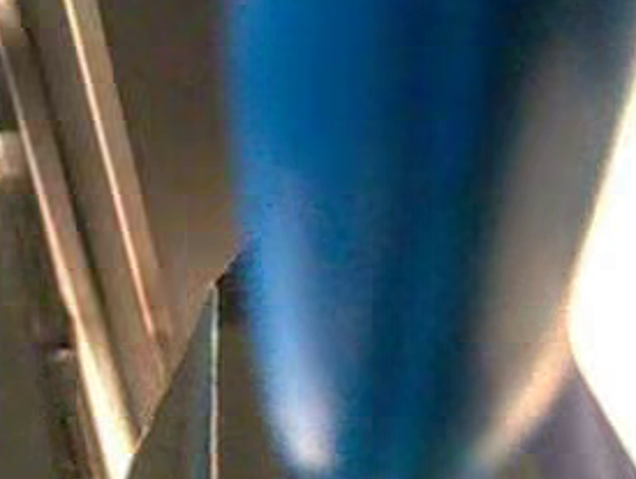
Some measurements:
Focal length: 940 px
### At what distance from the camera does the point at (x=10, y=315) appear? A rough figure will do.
Maybe 84 cm.

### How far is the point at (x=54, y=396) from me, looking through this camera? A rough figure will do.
Somewhere near 88 cm.

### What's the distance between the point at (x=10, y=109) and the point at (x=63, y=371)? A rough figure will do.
Just about 26 cm.

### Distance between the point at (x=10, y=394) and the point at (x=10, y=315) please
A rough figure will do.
Estimated: 8 cm.

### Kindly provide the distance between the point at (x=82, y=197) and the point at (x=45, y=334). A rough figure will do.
Estimated: 14 cm.

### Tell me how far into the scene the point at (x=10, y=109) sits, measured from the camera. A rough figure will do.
Roughly 81 cm.

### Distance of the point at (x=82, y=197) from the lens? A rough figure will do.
About 90 cm from the camera.

